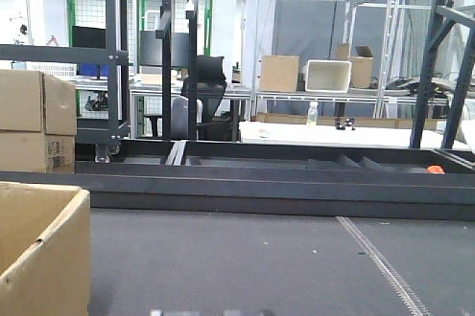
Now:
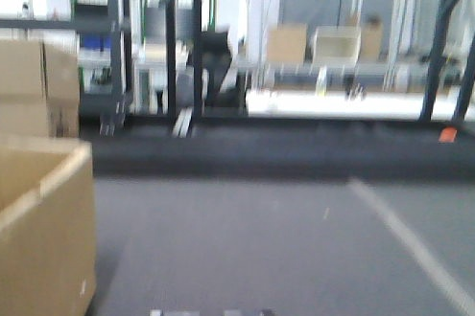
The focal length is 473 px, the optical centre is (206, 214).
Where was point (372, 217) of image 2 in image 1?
[359, 255]
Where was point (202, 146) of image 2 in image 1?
[196, 179]
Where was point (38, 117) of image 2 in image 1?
[36, 147]
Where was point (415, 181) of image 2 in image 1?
[401, 218]
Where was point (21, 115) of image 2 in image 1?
[19, 145]
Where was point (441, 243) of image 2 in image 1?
[425, 283]
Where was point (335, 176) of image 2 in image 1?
[324, 211]
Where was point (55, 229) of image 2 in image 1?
[53, 276]
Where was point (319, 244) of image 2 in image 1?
[307, 282]
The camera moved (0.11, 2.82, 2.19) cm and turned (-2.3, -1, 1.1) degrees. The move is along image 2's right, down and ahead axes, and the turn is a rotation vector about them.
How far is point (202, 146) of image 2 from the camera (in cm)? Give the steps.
In image 1: (196, 179)
Lens distortion: small
Without the rotation = (196, 179) rotated by (2.3, 1, -1.1) degrees = (203, 160)
Parallax in y = 160 − 146 = 14 px
Pixels from centre = 160 − 214 = -54 px
Depth = (focal length × move down − pixels from centre × move ahead) / parallax = (473 × 2.82 − (-54) × 2.19) / 14 = (1333.86 − (-118.26)) / 14 = 1452.12 / 14 = 103.7 cm
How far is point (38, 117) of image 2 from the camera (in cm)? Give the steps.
In image 1: (36, 147)
Lens distortion: small
Without the rotation = (36, 147) rotated by (2.3, 1, -1.1) degrees = (43, 131)
Parallax in y = 131 − 117 = 14 px
Pixels from centre = 131 − 214 = -83 px
Depth = (focal length × move down − pixels from centre × move ahead) / parallax = (473 × 2.82 − (-83) × 2.19) / 14 = (1333.86 − (-181.77)) / 14 = 1515.63 / 14 = 108.3 cm
